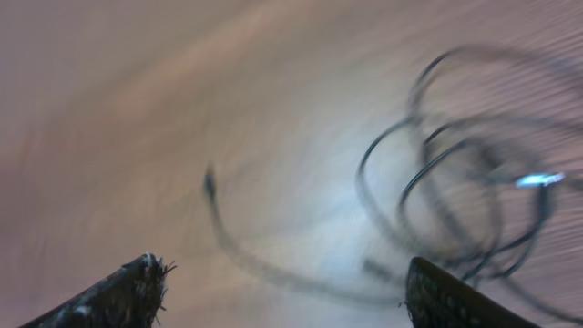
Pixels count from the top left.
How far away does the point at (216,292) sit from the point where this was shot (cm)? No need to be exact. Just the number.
44

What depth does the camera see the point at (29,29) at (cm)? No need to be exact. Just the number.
50

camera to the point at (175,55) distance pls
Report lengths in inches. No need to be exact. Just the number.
21

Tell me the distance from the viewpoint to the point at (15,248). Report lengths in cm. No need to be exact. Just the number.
61

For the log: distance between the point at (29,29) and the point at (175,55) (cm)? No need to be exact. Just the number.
25

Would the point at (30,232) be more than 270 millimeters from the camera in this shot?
Yes.

